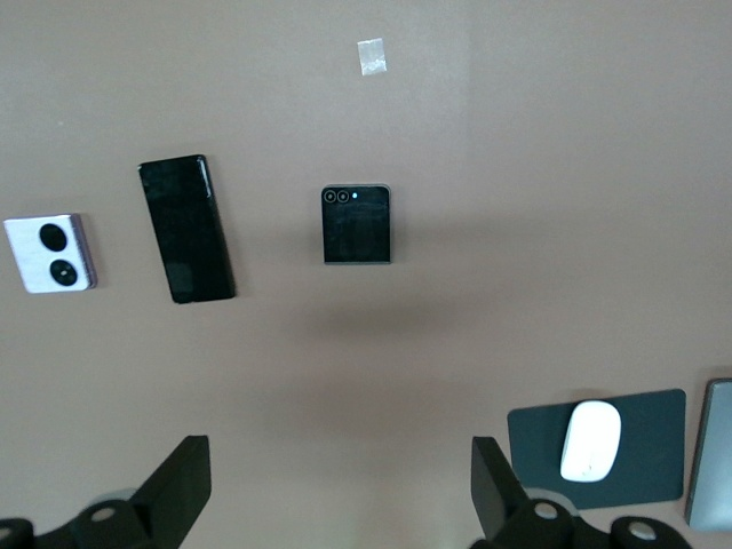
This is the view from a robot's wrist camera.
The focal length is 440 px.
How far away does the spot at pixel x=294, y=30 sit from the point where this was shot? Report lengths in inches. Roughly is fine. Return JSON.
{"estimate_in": 16}
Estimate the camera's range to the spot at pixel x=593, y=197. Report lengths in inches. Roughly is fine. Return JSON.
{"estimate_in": 18}
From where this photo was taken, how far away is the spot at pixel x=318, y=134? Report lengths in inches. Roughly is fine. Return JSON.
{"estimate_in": 18}
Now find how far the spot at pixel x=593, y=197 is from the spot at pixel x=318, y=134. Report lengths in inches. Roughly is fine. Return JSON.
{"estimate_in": 11}
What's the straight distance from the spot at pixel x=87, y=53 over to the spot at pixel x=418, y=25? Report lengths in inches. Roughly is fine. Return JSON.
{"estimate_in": 13}
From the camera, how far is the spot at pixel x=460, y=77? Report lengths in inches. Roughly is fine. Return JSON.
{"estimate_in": 17}
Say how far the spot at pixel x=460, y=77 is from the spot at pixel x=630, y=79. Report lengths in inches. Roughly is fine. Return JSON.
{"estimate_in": 6}
